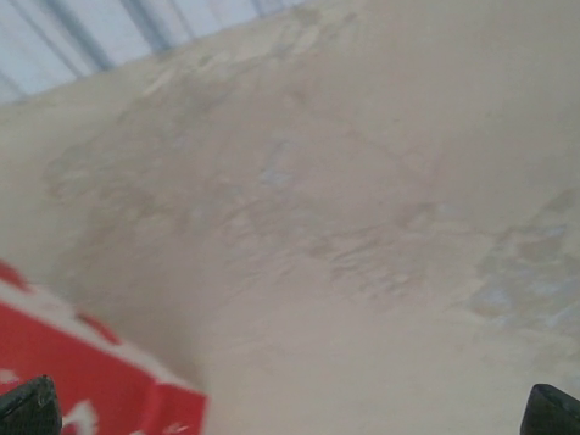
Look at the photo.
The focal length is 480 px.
The point at (199,138) is at a depth of 50cm.
The point at (59,213) is at a depth of 51cm.
The point at (517,275) is at a depth of 33cm.
The point at (62,185) is at a depth of 53cm.
The point at (579,73) is at a depth of 40cm.
